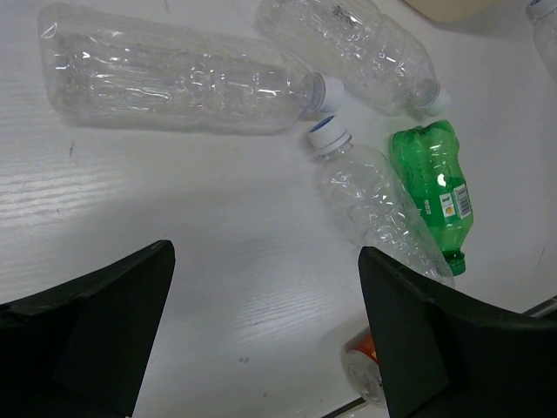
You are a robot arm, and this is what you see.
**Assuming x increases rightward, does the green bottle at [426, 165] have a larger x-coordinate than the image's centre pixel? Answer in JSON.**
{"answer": "yes"}

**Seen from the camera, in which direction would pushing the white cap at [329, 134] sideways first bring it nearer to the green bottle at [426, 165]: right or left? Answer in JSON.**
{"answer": "right"}

